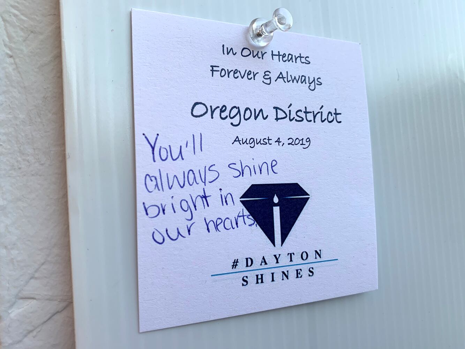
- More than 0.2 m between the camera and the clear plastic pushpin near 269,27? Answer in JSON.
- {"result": false}
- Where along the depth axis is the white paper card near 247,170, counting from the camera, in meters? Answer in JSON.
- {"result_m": 0.167}
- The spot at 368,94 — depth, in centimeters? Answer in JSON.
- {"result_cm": 19.2}
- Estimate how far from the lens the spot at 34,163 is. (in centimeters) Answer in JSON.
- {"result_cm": 15.1}
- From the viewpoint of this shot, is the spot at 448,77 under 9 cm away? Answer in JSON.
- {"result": false}
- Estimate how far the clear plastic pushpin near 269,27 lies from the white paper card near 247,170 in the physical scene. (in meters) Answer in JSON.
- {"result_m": 0.049}
